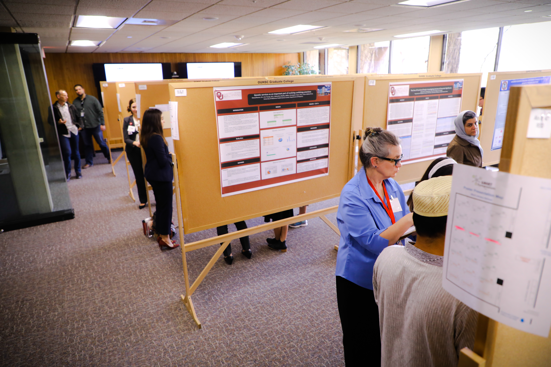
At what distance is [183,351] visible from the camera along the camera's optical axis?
2.25 m

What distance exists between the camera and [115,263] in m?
3.44

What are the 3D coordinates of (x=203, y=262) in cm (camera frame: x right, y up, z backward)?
(-78, -87, -345)

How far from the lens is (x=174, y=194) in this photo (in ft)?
16.7

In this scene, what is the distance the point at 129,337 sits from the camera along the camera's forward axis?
2.38 meters

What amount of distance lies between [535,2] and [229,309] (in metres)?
5.62

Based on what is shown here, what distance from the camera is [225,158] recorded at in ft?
7.81

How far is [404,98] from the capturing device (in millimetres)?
2951

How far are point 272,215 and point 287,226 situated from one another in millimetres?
348

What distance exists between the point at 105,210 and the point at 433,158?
465 centimetres

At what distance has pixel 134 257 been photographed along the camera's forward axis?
3.55 metres

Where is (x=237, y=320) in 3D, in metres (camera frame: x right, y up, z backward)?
(-0.30, -1.10, -2.54)

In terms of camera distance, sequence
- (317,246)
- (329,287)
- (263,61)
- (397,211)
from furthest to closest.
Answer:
(263,61), (317,246), (329,287), (397,211)

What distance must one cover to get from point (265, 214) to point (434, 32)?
7.26 metres

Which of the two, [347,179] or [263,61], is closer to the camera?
[347,179]

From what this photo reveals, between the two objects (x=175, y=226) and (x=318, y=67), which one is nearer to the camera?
(x=175, y=226)

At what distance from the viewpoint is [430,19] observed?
5.64 metres

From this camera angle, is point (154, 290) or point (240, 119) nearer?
point (240, 119)

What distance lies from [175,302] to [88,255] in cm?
152

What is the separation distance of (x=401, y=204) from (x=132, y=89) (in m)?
6.04

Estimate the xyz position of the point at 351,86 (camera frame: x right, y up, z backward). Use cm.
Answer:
(69, 88, -287)

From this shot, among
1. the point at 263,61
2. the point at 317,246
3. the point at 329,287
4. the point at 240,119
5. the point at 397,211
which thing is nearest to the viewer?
the point at 397,211

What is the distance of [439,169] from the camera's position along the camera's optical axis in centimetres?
190
